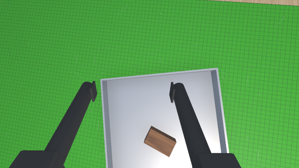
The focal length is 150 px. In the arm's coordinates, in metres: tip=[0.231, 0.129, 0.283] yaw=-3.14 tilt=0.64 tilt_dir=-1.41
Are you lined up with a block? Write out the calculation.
Block: at (159, 141)
Spot straight below the gripper: (146, 85)
Gap right in the image ≈ 0.034 m
Gap up in the image ≈ -0.123 m
Image right, in the arm's axes = (cos(yaw), sin(yaw)) = (cos(-3.14), sin(-3.14)) = (-1.000, -0.002)
Image up, in the arm's axes = (-sin(yaw), cos(yaw)) = (0.002, -1.000)
Move = gap right × image right + gap up × image up = 0.034 × (-1.000, -0.002) + (-0.123) × (0.002, -1.000) = (-0.034, 0.123) m
Goal = tip + move = (0.231, 0.129) + (-0.034, 0.123) = (0.197, 0.252) m
Length of the move = √((-0.034)² + 0.123²) = 0.128 m
Lined up (within 0.02 m)? 0.128 ≥ 0.02, so no
